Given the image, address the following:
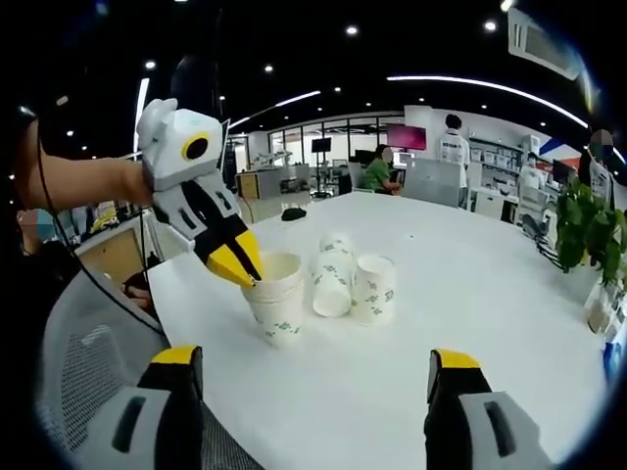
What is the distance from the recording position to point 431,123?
11.675ft

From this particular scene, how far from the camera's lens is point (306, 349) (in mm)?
245

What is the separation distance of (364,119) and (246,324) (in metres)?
5.831

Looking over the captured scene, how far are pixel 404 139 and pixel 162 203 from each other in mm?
3158

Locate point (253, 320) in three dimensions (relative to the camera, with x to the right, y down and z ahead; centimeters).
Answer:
(-9.4, 10.6, 29.4)

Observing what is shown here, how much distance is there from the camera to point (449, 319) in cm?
26.1

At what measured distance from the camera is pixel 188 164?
0.152 meters

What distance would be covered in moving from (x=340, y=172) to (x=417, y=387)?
193.89 inches

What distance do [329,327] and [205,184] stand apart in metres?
0.243

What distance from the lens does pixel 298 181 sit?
5.072 m

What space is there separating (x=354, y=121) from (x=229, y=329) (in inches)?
229.44

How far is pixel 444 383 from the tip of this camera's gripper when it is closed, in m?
0.078

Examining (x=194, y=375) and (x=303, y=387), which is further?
(x=303, y=387)

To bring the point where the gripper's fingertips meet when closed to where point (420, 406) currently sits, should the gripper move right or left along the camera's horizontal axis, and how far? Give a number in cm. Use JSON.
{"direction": "right", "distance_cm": 10.2}

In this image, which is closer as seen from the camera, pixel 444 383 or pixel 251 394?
pixel 444 383

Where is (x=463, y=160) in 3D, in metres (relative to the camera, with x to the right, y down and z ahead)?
(1.624, -0.998, 1.643)

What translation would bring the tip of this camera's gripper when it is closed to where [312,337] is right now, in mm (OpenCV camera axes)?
(-15, 61, 136)

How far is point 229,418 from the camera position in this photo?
15.0cm

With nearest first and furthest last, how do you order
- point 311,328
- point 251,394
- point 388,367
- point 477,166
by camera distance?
point 251,394 → point 388,367 → point 311,328 → point 477,166

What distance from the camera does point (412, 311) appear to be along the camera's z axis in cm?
29.0

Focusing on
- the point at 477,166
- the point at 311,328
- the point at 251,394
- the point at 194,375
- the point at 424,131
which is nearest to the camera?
the point at 194,375

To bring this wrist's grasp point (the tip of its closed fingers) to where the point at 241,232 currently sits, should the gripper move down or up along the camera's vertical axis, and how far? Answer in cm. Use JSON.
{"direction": "up", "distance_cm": 7.4}

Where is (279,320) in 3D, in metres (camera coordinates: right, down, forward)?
(-0.039, 0.078, 0.222)

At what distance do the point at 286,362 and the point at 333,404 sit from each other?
80mm

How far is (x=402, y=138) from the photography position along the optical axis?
8.117ft

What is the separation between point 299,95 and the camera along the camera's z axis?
3558 millimetres

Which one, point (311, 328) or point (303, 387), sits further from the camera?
point (311, 328)
